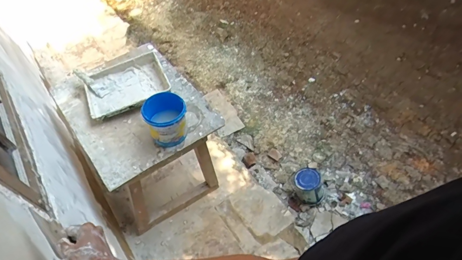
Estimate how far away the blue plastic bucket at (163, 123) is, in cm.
122.6
